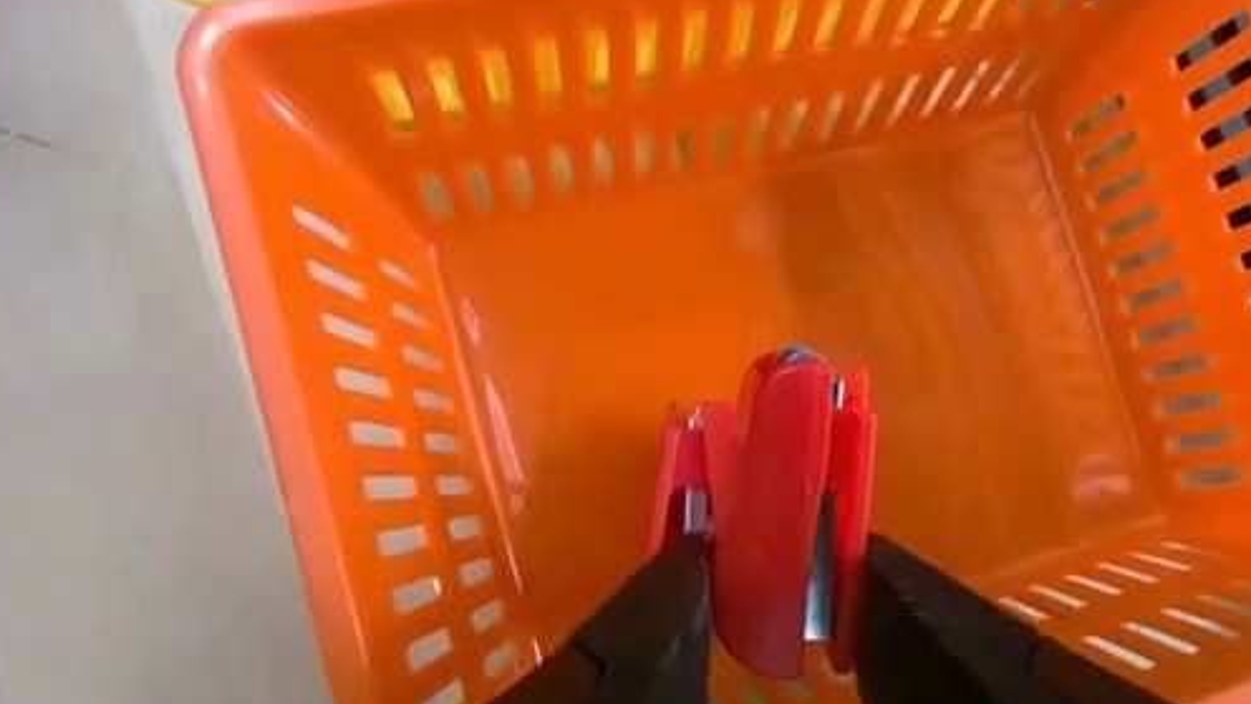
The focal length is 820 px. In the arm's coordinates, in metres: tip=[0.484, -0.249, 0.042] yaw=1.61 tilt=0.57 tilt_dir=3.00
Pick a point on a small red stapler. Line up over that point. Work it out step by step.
Small red stapler: pixel (773, 503)
Where the gripper would land: (792, 563)
Gap right in the picture ≈ -0.006 m
Gap up in the picture ≈ 0.006 m
Picture right, in the arm's axes = (cos(yaw), sin(yaw)) = (cos(1.61), sin(1.61)) = (-0.039, 0.999)
Picture up, in the arm's axes = (-sin(yaw), cos(yaw)) = (-0.999, -0.039)
Move = gap right * picture right + gap up * picture up = -0.006 * (-0.039, 0.999) + 0.006 * (-0.999, -0.039) = (-0.006, -0.006) m
New position = tip + move = (0.484, -0.249) + (-0.006, -0.006) = (0.478, -0.255) m
Distance to move = sqrt((-0.006)^2 + (-0.006)^2) = 0.008 m
Lined up to begin with (within 0.02 m)? 0.008 < 0.02, so yes
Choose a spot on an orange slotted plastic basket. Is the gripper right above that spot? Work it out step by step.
Orange slotted plastic basket: pixel (397, 273)
Where the gripper would land: (792, 563)
Gap right in the picture ≈ -0.058 m
Gap up in the picture ≈ 0.043 m
Picture right, in the arm's axes = (cos(yaw), sin(yaw)) = (cos(1.61), sin(1.61)) = (-0.039, 0.999)
Picture up, in the arm's axes = (-sin(yaw), cos(yaw)) = (-0.999, -0.039)
Move = gap right * picture right + gap up * picture up = -0.058 * (-0.039, 0.999) + 0.043 * (-0.999, -0.039) = (-0.041, -0.060) m
New position = tip + move = (0.484, -0.249) + (-0.041, -0.060) = (0.443, -0.309) m
Distance to move = sqrt((-0.041)^2 + (-0.060)^2) = 0.073 m
Lined up (within 0.02 m)? 0.073 >= 0.02, so no
